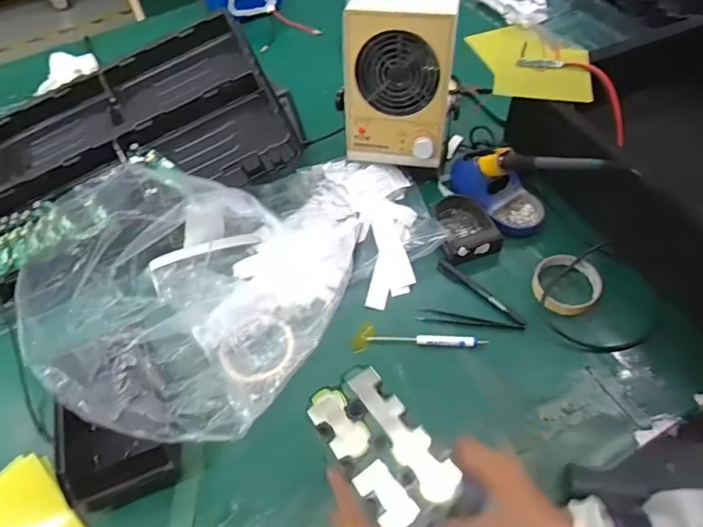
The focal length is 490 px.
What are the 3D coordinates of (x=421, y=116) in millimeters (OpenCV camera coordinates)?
(94, -199, 661)

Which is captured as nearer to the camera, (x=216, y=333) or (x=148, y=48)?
(x=216, y=333)

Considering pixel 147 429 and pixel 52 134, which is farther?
pixel 52 134

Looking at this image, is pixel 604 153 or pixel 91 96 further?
pixel 91 96

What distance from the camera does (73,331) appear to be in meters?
0.557

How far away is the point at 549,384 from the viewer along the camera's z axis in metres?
0.566

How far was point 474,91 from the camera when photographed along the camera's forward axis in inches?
33.72

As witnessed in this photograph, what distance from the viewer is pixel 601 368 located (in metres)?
0.571

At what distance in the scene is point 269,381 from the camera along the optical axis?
543 millimetres

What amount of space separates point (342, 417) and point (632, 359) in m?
0.371

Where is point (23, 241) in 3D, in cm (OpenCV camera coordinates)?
(-46.0, -3.1, 69.0)

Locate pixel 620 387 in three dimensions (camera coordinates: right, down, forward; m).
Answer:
(0.306, 0.141, 0.556)

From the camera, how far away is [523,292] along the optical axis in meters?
0.631

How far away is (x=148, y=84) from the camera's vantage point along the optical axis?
0.807 meters

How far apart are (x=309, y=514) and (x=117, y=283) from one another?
37.9 cm

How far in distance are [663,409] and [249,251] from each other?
54.3 cm

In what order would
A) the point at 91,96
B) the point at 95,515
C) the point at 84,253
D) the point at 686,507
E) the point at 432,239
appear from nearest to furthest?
1. the point at 686,507
2. the point at 95,515
3. the point at 84,253
4. the point at 432,239
5. the point at 91,96

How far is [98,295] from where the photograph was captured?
60.5cm

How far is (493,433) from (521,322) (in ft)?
0.470

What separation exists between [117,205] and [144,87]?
0.240m

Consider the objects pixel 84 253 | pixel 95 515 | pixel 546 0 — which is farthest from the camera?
pixel 546 0

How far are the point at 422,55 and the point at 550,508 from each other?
1.711ft

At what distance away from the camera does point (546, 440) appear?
53.0cm
